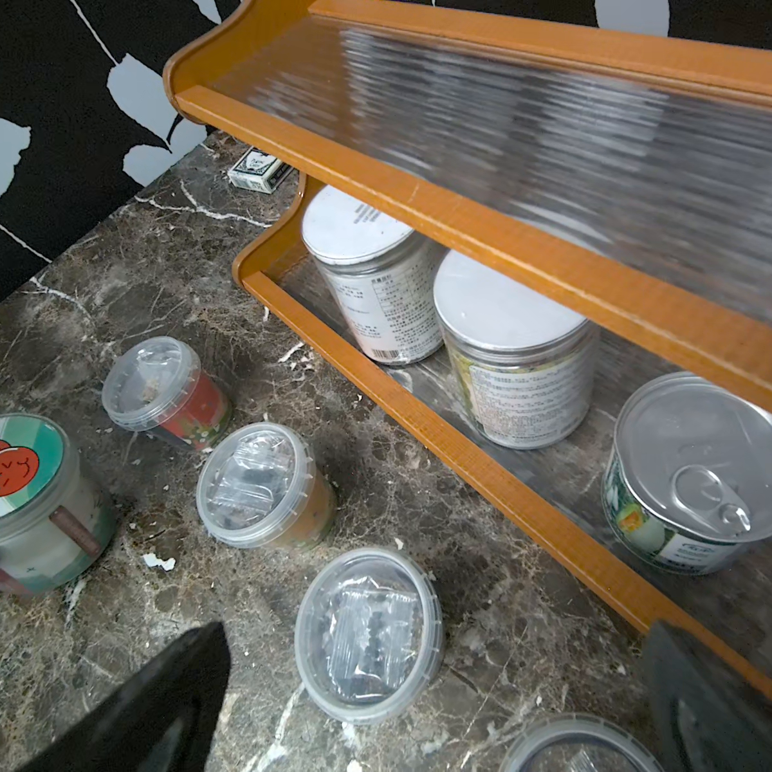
| tool tip to the white-lidded jar seen at [377, 261] along axis | 7 inches. |
| Image-frame vertical shift to point the jaws at the white-lidded jar seen at [377, 261] | Up. |
| the white-lidded jar seen at [377, 261] L/R of the gripper | Left. |
